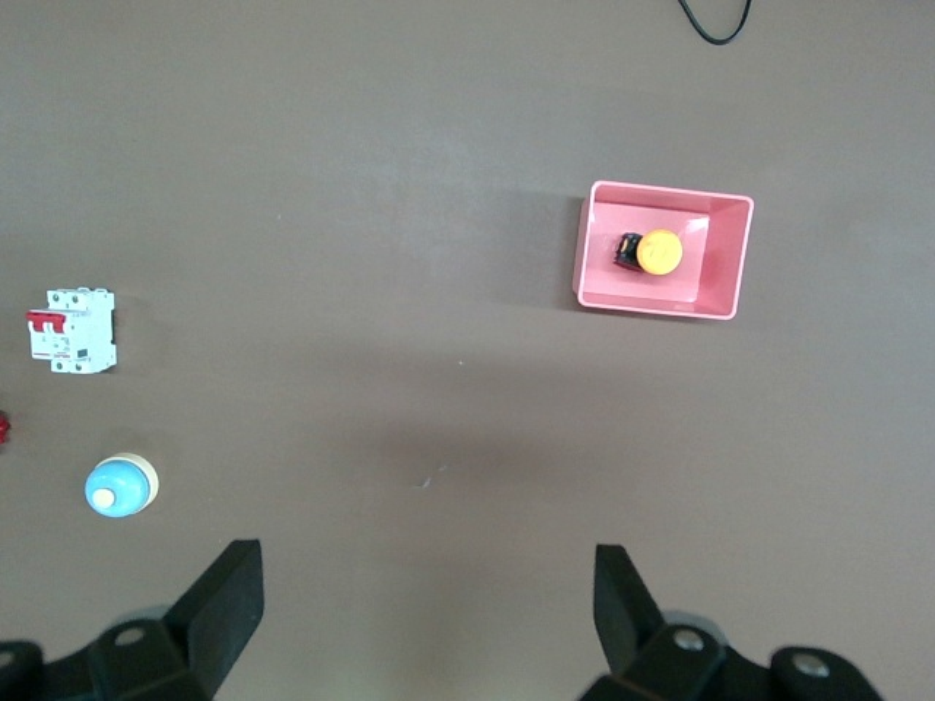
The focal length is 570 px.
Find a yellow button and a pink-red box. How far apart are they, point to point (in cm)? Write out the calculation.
Yellow button: at (661, 247), depth ≈ 48.1 cm
Pink-red box: at (709, 222), depth ≈ 55.8 cm
Difference across the image ≈ 8.4 cm
Depth difference = 55.8 - 48.1 = 7.7 cm
Total distance = sqrt(difference across the image^2 + depth difference^2) = sqrt(8.4^2 + 7.7^2) = 11.4 cm
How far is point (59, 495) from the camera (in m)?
0.597
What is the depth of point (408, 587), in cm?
62.0
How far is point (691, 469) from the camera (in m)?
0.603
